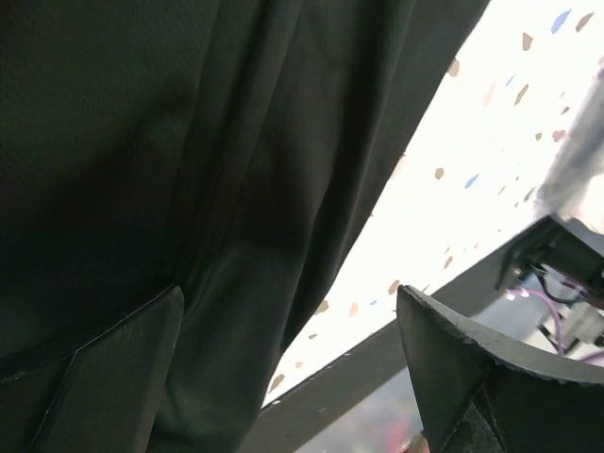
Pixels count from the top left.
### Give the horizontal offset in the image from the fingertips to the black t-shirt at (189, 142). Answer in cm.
Left: 2.9 cm

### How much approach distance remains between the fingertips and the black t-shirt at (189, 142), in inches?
0.7 in

